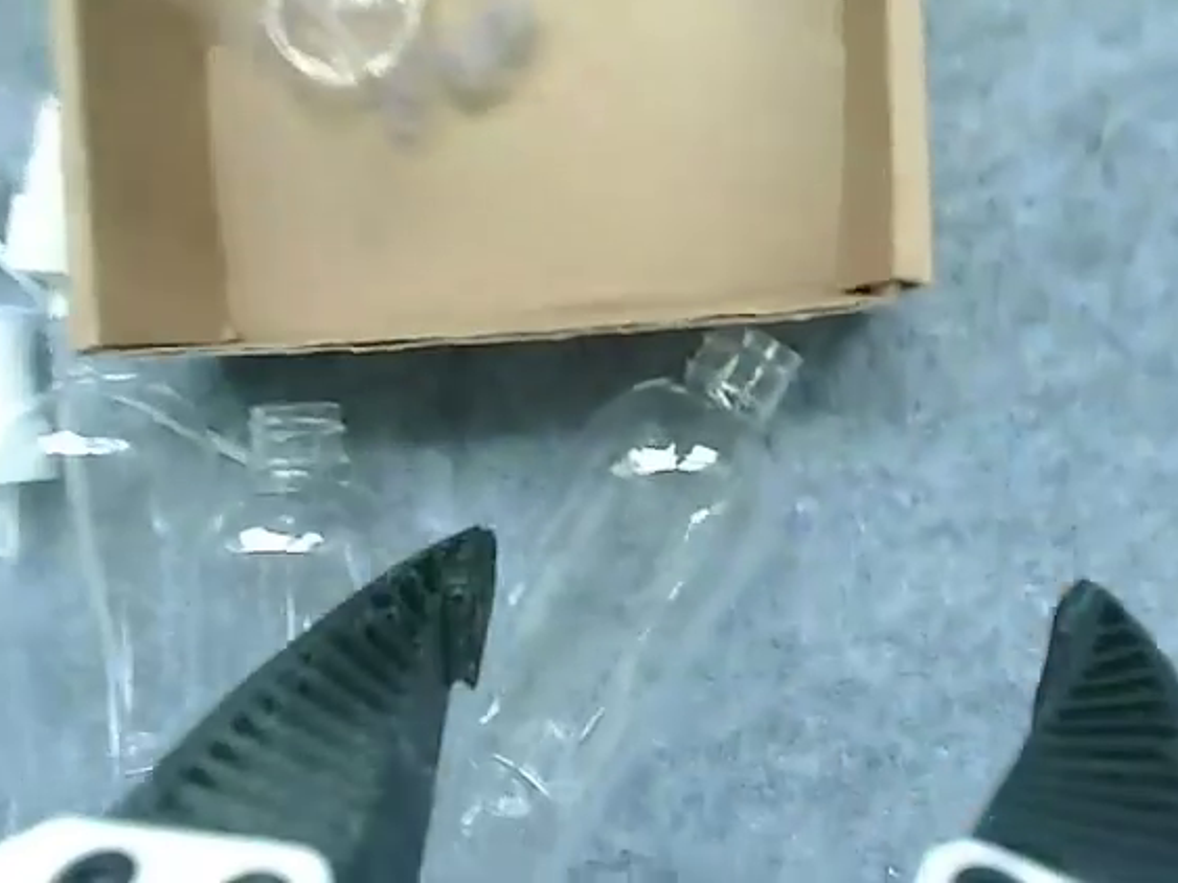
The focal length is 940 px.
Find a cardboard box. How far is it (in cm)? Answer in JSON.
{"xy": [597, 170], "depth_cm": 19.7}
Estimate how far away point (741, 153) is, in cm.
19.1
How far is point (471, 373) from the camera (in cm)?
20.5
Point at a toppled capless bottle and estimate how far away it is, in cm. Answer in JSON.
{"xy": [651, 486], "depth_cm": 19.7}
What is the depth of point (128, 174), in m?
0.187
